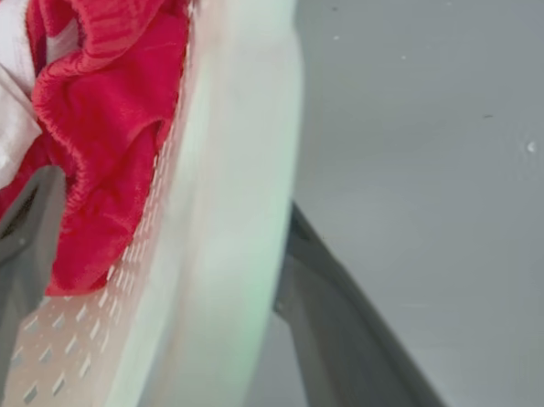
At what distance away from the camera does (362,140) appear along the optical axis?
22.2 cm

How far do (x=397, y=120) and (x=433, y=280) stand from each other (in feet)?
0.28

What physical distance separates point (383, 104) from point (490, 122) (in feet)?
0.15

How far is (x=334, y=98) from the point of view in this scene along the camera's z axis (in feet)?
0.69

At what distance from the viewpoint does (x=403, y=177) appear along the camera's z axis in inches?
9.08

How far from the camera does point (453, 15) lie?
0.20 metres

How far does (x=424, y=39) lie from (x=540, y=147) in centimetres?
7.2

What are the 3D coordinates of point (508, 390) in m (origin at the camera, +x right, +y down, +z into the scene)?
(0.120, 0.096, 0.284)

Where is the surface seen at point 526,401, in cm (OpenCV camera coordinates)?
(12.9, 10.3, 28.7)

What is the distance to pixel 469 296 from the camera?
25.8cm

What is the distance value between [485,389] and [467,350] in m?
0.03

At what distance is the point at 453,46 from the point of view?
20.7 cm

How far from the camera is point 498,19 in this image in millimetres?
204

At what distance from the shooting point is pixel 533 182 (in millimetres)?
237

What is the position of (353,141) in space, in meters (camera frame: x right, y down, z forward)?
(0.036, -0.029, 0.221)

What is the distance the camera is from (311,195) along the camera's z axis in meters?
0.23
